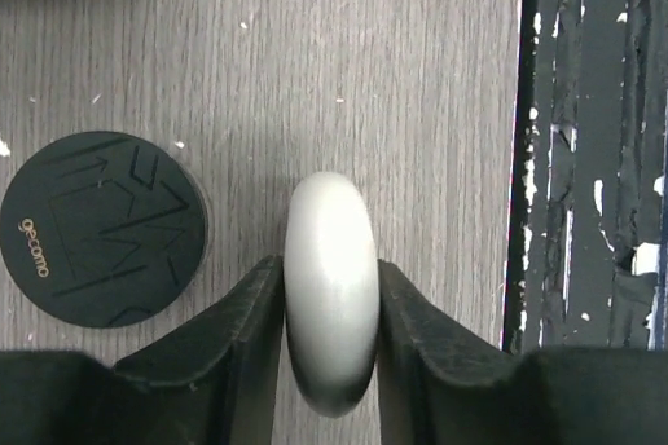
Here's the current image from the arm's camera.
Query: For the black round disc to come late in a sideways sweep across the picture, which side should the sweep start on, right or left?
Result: Right.
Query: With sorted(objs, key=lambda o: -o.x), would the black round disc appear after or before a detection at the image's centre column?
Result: After.
